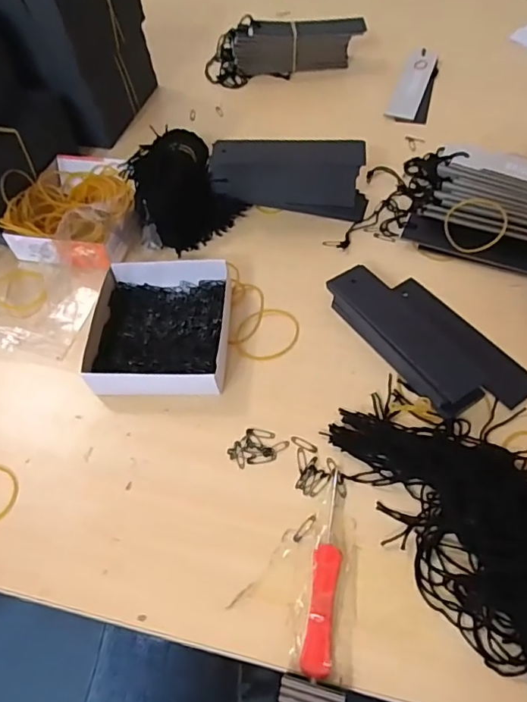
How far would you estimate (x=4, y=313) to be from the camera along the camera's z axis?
0.42 meters

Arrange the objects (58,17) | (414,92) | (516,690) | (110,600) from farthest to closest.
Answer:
(414,92) → (58,17) → (110,600) → (516,690)

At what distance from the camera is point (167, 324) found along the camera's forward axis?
40.4 centimetres

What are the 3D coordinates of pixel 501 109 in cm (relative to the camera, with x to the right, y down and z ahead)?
(24.9, -25.3, 53.9)

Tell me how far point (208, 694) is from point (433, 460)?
0.848 ft

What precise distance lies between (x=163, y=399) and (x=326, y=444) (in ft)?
0.39

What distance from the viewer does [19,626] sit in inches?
36.33

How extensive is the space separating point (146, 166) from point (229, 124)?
164 mm

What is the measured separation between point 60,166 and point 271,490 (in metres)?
0.37

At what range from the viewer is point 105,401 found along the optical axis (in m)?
0.37

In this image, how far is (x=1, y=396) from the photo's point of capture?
381 mm

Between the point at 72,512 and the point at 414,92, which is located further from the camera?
the point at 414,92

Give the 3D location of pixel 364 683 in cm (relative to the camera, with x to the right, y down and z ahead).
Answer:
(5.2, 17.3, 26.6)

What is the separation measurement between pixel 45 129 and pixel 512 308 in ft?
1.43

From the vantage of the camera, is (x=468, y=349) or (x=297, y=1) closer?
(x=468, y=349)

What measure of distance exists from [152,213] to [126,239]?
0.117 ft

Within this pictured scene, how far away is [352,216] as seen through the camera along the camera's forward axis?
1.502 ft

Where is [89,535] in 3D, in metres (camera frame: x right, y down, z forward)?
(-0.109, 0.115, 0.321)

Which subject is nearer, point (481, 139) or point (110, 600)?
point (110, 600)

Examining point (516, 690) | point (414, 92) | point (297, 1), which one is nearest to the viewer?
point (516, 690)

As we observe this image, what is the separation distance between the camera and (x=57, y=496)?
1.107ft

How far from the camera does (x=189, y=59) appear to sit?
0.62 m

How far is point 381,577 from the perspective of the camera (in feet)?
0.96
